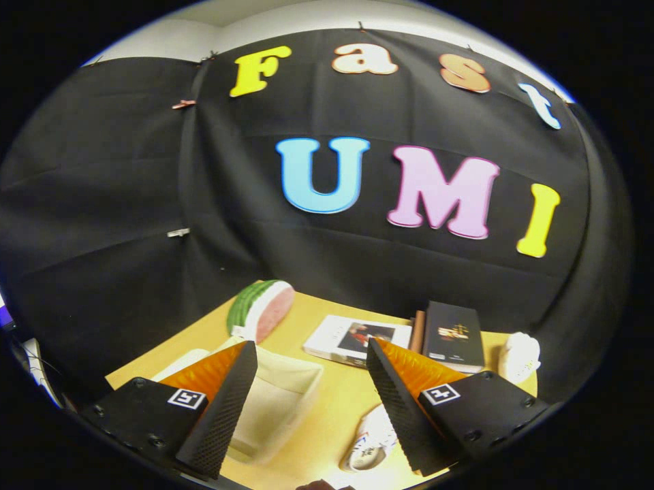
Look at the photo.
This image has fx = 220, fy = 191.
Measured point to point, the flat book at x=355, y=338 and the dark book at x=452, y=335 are 262mm apart.
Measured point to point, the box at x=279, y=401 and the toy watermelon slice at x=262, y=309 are 300mm apart.
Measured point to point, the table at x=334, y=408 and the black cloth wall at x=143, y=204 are 1113mm apart.
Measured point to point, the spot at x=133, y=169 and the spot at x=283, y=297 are 900mm apart.
